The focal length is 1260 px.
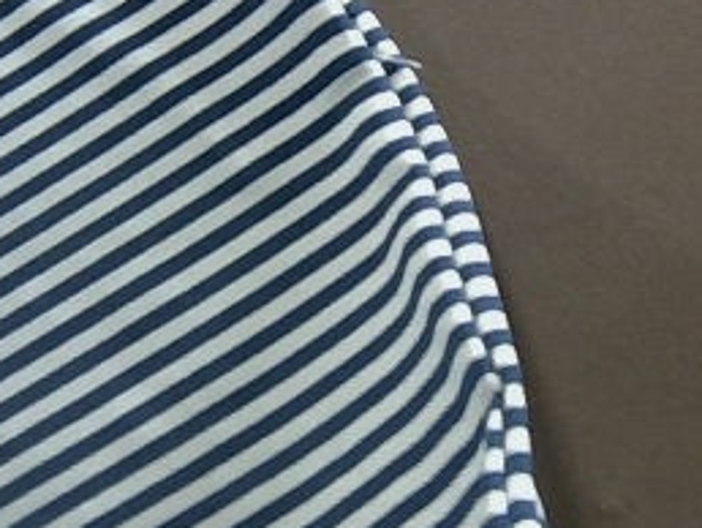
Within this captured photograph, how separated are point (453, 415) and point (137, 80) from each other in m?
0.08

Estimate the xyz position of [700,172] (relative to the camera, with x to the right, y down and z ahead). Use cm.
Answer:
(5.8, -1.5, 20.3)

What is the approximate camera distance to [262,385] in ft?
0.71

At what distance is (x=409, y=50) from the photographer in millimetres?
217

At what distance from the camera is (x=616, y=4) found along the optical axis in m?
0.21

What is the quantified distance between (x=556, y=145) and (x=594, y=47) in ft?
0.06

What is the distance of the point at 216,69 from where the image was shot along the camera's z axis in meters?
0.22

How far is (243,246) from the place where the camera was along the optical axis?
219 mm

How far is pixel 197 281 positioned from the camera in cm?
22.0

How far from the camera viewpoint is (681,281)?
20.3cm

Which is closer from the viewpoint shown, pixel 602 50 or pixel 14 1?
pixel 602 50

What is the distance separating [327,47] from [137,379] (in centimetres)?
6.5

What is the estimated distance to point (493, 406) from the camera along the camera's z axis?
7.86 inches

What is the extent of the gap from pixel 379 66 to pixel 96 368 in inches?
2.77

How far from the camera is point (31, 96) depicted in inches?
9.15

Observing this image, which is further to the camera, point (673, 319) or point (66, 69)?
point (66, 69)

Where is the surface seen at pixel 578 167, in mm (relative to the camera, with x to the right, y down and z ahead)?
(38, -16, 208)

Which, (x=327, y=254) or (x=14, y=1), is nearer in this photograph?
(x=327, y=254)

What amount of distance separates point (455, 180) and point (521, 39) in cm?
2.7

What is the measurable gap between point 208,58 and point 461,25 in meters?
0.04

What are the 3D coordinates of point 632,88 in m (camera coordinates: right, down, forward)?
(0.047, -0.029, 0.207)
